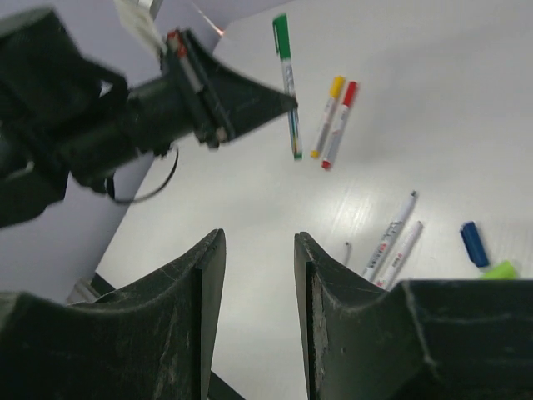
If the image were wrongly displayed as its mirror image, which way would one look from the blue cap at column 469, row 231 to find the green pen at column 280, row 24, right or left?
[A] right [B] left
[A] right
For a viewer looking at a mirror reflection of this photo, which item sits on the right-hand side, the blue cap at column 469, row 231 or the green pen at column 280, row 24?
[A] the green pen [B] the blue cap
[A] the green pen
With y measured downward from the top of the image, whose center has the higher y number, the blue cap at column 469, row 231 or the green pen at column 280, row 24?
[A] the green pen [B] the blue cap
[B] the blue cap
